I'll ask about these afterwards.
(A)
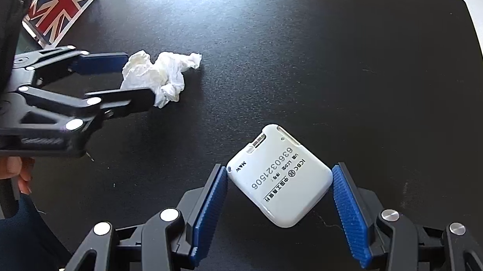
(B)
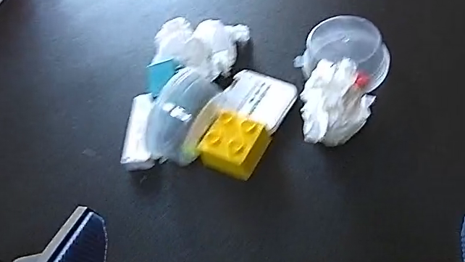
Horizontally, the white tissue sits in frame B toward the right.
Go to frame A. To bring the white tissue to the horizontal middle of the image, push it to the right.
